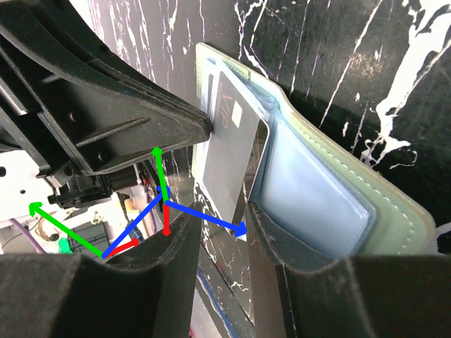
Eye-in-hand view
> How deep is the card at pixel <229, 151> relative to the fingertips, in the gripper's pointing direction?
About 2.8 cm along the axis.
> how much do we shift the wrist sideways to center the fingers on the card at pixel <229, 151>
Just about 0.3 cm right.
